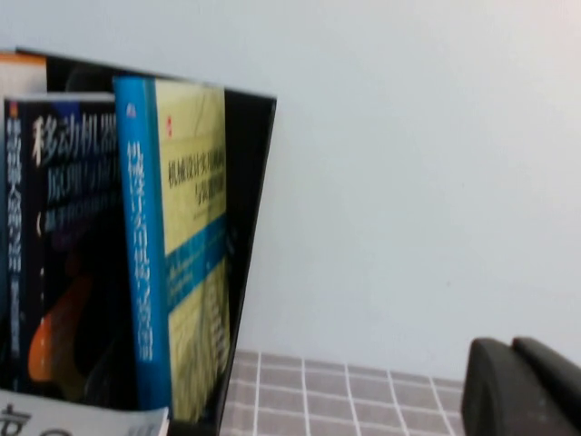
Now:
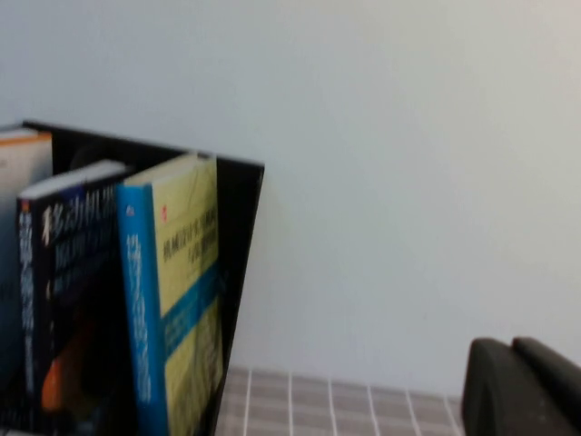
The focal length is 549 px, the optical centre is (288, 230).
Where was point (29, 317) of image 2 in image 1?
[16, 255]
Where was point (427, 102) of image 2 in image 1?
[449, 36]
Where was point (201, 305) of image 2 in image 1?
[207, 261]
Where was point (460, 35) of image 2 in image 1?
out of view
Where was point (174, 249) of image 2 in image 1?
[180, 177]
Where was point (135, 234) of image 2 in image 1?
[137, 142]
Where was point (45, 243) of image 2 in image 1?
[36, 163]
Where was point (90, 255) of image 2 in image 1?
[87, 195]
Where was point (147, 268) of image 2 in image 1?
[151, 188]
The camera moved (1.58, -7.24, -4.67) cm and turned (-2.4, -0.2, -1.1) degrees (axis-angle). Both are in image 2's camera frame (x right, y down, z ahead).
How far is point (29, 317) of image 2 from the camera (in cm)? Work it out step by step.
Match in image 1: (16, 255)
Lens distortion: small
Corrected for the turn = (16, 255) rotated by (2.4, 0.2, 1.1) degrees = (18, 227)
Disparity in y = 227 - 317 = -90 px
Pixels from centre = 227 - 230 = -3 px
Depth = (focal length · move down - pixels from centre · move ahead) / disparity = (549 · (-7.24) - (-3) · (-4.67)) / (-90) = (-3974.76 - 14.01) / (-90) = -3988.77 / (-90) = 44.3 cm
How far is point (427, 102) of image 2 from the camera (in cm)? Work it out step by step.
Match in image 1: (449, 36)
Lens distortion: small
Corrected for the turn = (449, 36) rotated by (2.4, 0.2, 1.1) degrees = (458, 13)
Disparity in y = 13 - 102 = -89 px
Pixels from centre = 13 - 230 = -217 px
Depth = (focal length · move down - pixels from centre · move ahead) / disparity = (549 · (-7.24) - (-217) · (-4.67)) / (-89) = (-3974.76 - 1013.39) / (-89) = -4988.15 / (-89) = 56.0 cm
